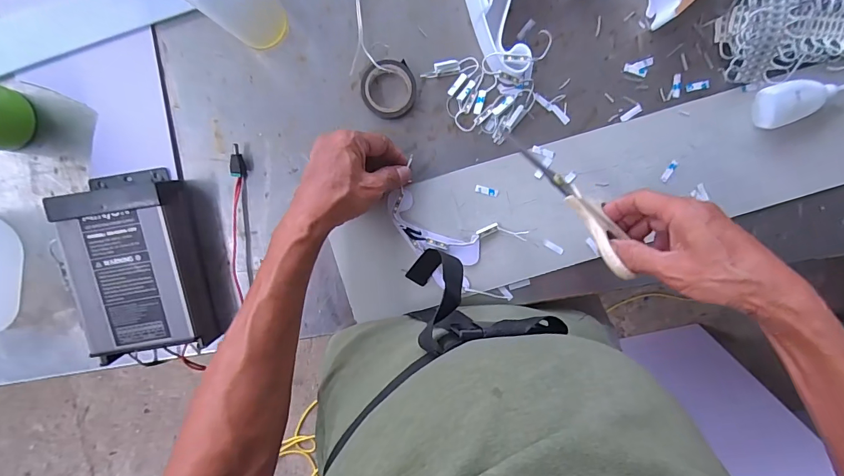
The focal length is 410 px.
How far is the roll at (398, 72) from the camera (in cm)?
43.0
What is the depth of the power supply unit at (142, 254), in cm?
42.4
